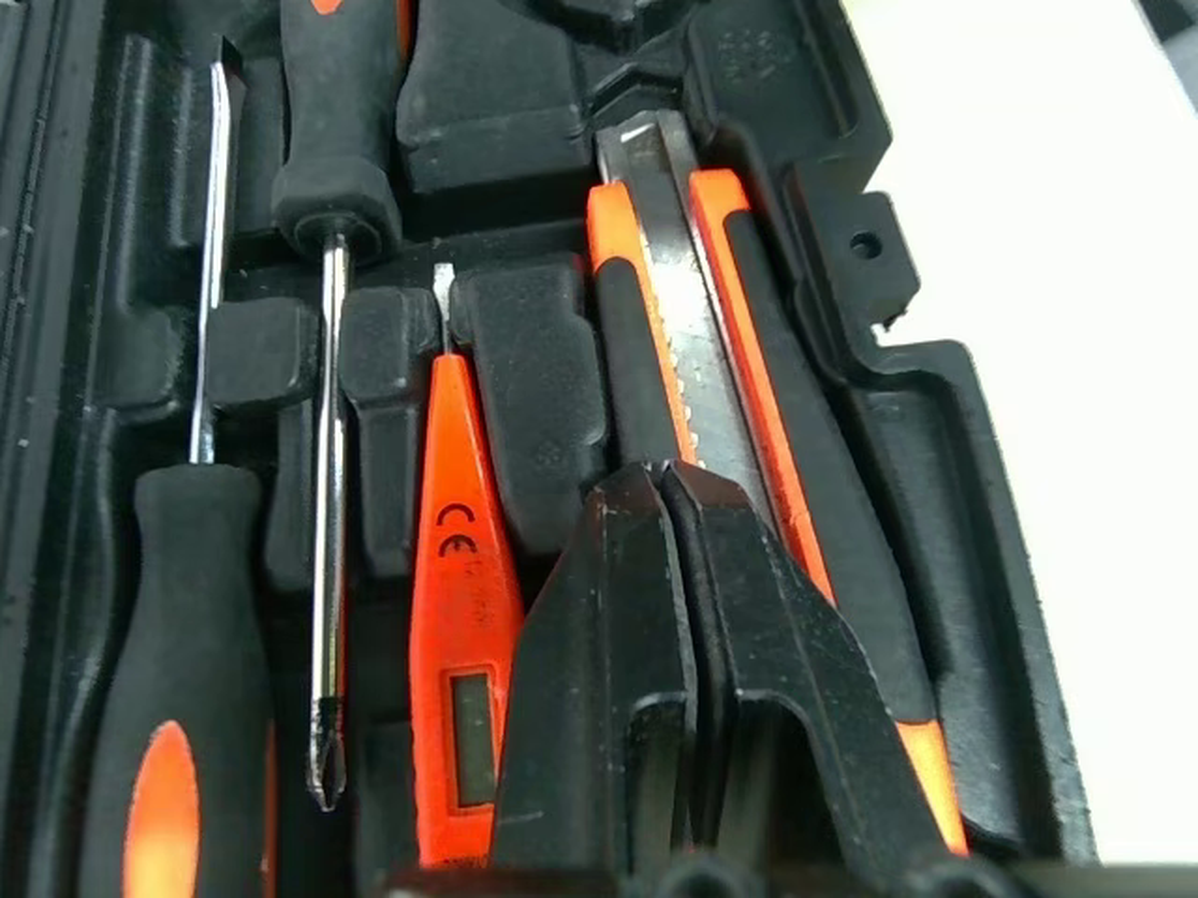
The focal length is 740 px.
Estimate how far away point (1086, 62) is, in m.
0.162
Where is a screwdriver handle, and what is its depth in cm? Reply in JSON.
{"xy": [180, 809], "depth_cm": 9.5}
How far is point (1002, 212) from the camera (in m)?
0.151
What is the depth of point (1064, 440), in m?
0.135
